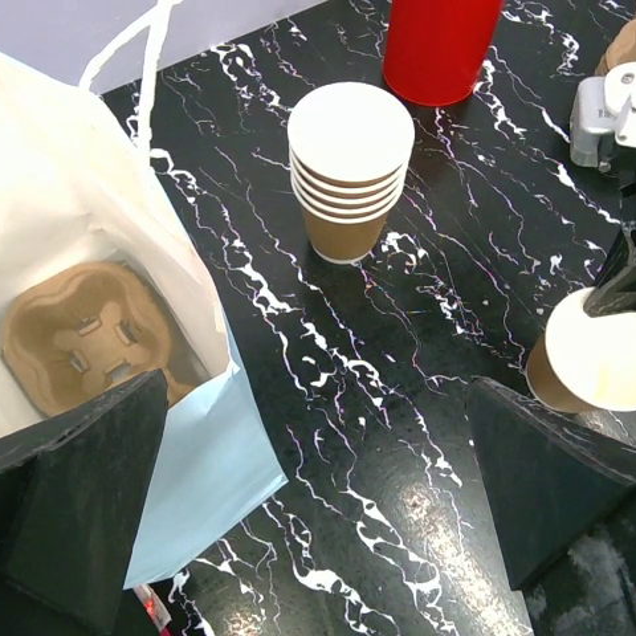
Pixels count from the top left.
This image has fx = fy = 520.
**If the photo is flipped horizontally, on which side of the brown pulp cup carrier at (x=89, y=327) would the red cup appear: right or left?**
Left.

**Would a gripper moving from the red cup to the brown pulp cup carrier need to go rightward in the frame?**
No.

**If the two vertical halves of the frame changed places, would the part of the white paper bag at (x=27, y=186) be found to the left of the centre line?**
No.

